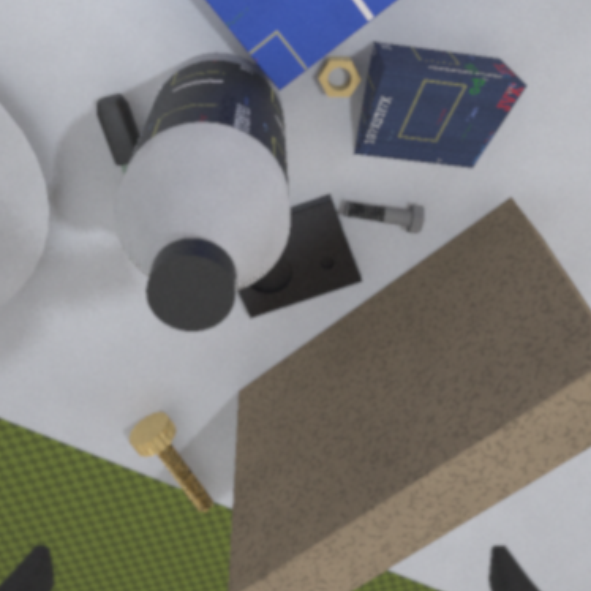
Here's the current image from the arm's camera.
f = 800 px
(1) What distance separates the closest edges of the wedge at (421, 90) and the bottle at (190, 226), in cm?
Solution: Approximately 4 cm.
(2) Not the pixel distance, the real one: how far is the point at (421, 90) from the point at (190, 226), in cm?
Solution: Approximately 16 cm.
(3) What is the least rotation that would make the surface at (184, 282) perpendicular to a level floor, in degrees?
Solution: Approximately 90°.
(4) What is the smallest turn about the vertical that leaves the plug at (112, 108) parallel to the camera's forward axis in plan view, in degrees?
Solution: Approximately 11°.
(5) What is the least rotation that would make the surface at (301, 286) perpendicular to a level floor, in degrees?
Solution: Approximately 90°.
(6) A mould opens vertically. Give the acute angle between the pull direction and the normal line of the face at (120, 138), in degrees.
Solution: Approximately 1°.
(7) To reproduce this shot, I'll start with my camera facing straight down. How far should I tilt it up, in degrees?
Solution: Approximately 31°.
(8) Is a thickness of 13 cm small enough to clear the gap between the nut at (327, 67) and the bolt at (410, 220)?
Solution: No.
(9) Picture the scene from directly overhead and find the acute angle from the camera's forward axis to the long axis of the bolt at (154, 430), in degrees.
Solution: Approximately 23°.
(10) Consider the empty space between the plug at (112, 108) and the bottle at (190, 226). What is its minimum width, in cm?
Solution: Approximately 1 cm.
